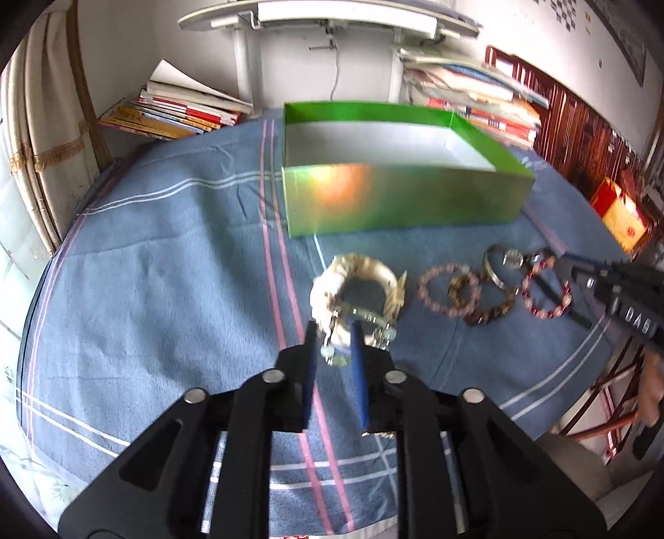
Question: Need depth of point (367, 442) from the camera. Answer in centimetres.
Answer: I'd say 12.9 centimetres.

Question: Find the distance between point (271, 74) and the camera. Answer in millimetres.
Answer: Roughly 474 millimetres.

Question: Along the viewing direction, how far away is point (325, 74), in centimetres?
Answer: It's 49.8 centimetres away.

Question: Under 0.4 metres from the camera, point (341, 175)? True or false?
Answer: True.

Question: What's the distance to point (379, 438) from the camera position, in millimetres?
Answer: I'd say 130 millimetres.

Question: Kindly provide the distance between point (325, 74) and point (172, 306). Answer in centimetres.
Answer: Roughly 59.9 centimetres in a straight line.

